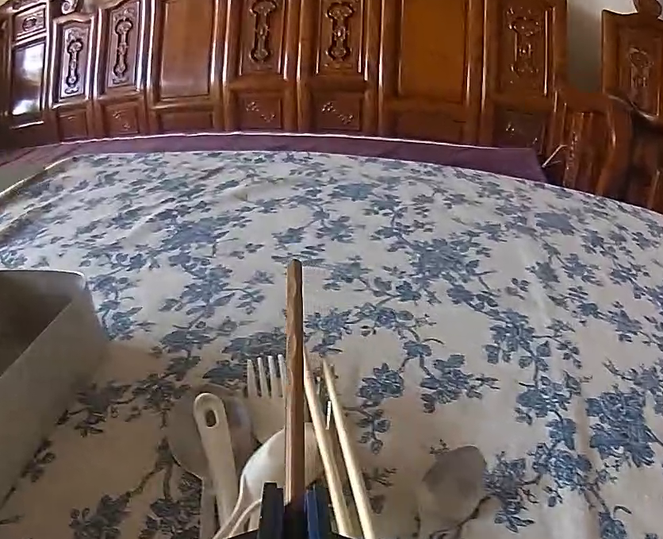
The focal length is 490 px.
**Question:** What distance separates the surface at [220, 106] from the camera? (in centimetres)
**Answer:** Roughly 137.1 cm.

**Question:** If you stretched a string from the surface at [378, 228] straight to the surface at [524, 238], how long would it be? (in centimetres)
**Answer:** Roughly 14.7 cm.

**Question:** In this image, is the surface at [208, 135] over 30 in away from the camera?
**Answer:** Yes.

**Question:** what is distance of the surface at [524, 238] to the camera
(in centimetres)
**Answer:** Roughly 46.4 cm.

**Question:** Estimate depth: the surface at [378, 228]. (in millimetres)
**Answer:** Roughly 467 mm.

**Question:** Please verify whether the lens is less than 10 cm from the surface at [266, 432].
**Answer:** No.

